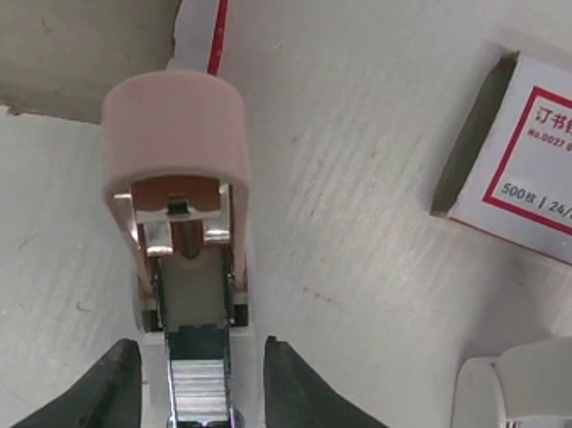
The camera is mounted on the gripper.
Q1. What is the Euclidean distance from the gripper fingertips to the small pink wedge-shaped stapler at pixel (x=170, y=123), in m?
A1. ~0.071m.

